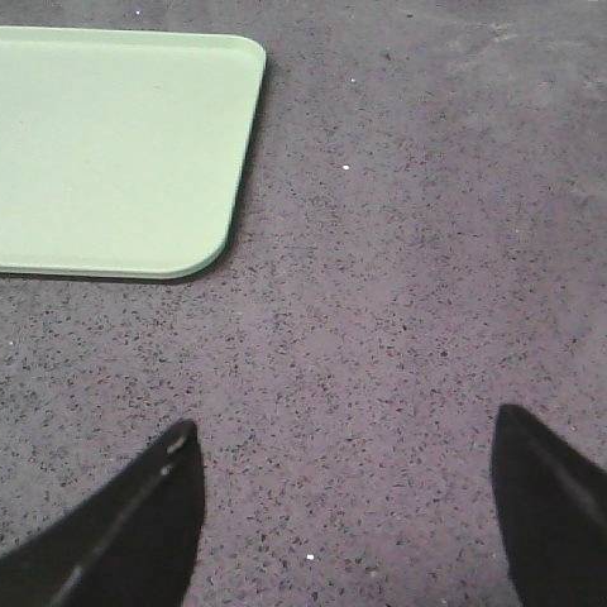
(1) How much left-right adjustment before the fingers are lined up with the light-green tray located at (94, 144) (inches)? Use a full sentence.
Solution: The lateral shift required before the jaws line up with the light-green tray located at (94, 144) is 7.2 inches left.
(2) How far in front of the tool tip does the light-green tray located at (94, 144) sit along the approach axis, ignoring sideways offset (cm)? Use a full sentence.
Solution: Along the tool axis, the light-green tray located at (94, 144) sits beyond the tool tip by 35.5 centimetres.
